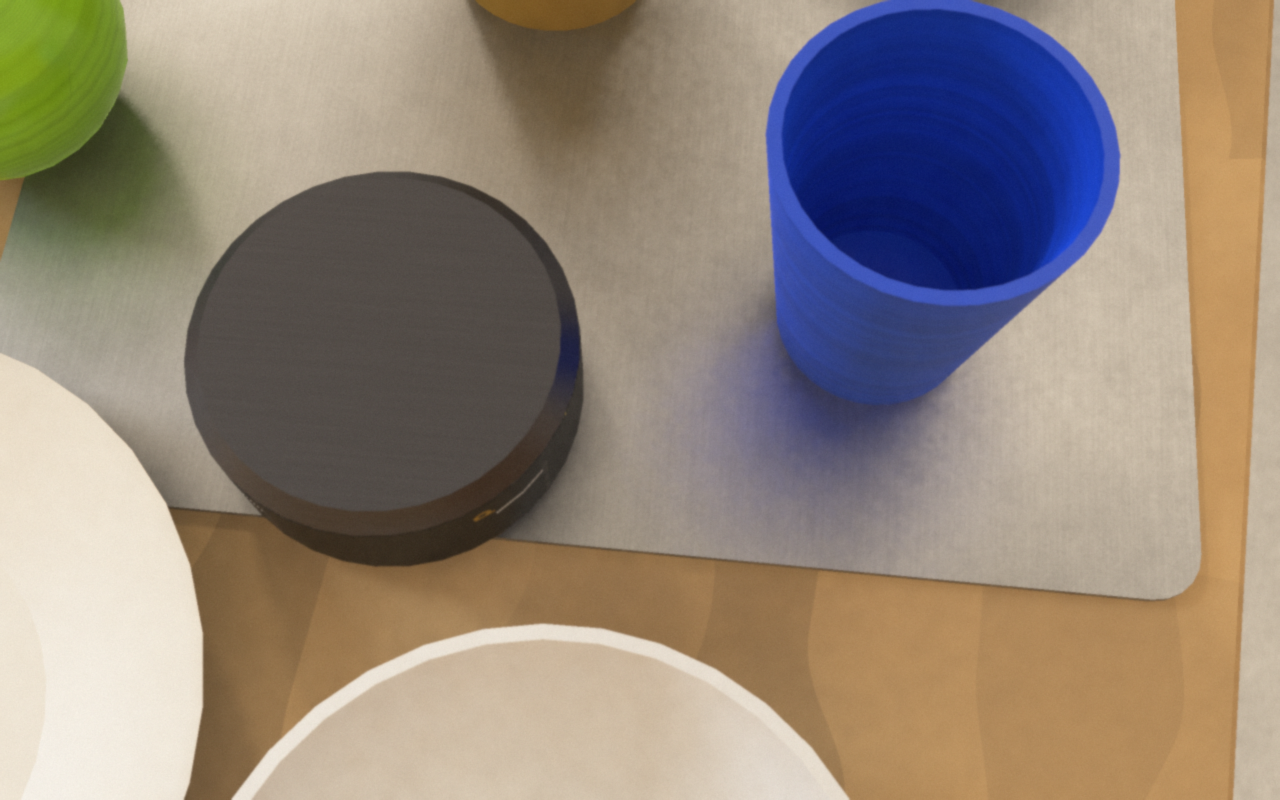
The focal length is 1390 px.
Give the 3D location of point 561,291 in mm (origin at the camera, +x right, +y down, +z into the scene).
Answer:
(-17, -24, 303)

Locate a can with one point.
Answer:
(388, 367)

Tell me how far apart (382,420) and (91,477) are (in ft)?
0.227

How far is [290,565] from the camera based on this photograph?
317 mm

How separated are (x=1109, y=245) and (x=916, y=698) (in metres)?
0.124

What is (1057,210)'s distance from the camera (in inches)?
11.14

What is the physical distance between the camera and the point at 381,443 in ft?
0.946

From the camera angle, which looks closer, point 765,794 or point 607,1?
point 765,794

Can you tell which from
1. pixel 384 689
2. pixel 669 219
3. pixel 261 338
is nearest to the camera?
pixel 384 689

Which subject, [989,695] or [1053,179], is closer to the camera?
[1053,179]

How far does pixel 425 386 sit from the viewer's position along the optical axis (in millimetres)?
293

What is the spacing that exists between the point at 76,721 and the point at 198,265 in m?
0.111

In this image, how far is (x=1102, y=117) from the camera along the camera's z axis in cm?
26.7

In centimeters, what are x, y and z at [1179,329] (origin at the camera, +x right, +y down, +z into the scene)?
(13.1, -1.7, 33.8)

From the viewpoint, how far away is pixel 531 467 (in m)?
0.293

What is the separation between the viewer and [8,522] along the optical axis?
31.0 cm

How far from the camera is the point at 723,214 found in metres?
0.347

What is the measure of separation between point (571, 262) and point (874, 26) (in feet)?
0.327
